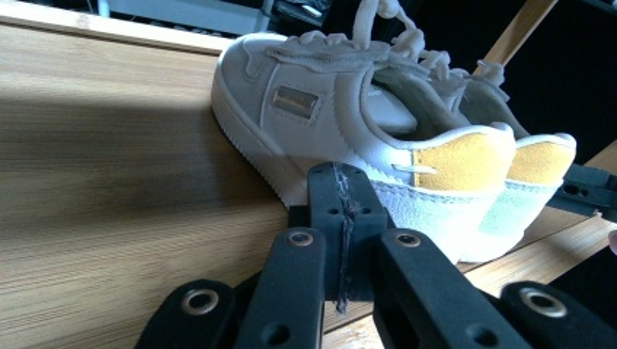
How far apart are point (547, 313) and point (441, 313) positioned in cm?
1.8

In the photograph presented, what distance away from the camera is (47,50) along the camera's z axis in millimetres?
153

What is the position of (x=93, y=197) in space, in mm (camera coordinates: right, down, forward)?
(-73, 8, 108)

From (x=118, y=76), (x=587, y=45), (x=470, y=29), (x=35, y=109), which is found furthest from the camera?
(x=470, y=29)

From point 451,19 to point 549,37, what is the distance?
36.1 cm

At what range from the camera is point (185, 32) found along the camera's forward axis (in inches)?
8.31

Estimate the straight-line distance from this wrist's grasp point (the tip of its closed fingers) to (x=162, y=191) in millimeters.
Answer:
67

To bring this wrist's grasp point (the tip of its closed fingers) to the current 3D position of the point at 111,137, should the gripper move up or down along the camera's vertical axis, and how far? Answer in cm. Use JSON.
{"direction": "up", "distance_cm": 2.2}

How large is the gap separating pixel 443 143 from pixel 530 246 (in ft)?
0.392

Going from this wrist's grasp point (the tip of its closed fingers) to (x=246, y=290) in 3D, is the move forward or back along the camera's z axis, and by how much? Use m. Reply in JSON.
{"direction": "back", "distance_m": 0.049}

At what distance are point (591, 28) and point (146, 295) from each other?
119.0cm

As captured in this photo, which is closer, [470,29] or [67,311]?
[67,311]

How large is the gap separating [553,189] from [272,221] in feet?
0.386

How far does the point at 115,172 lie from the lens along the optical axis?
118 millimetres

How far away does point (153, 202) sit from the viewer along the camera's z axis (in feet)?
0.377

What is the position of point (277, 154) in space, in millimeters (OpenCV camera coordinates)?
(-12, -8, 126)

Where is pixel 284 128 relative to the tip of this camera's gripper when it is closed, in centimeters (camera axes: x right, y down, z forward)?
(-2.0, -2.5, 1.7)

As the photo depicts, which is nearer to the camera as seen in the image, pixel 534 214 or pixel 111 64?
pixel 534 214

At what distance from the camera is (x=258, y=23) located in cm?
165.6

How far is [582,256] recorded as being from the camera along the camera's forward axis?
195mm

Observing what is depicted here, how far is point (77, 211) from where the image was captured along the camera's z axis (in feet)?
0.335

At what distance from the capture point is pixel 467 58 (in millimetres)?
1148

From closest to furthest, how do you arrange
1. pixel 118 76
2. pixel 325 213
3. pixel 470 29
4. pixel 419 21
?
pixel 325 213, pixel 118 76, pixel 470 29, pixel 419 21

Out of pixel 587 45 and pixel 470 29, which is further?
pixel 470 29

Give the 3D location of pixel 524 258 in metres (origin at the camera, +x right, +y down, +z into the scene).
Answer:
(0.118, 0.046, 0.169)

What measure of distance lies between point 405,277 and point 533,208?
0.109 m

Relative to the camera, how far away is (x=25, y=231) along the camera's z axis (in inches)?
3.62
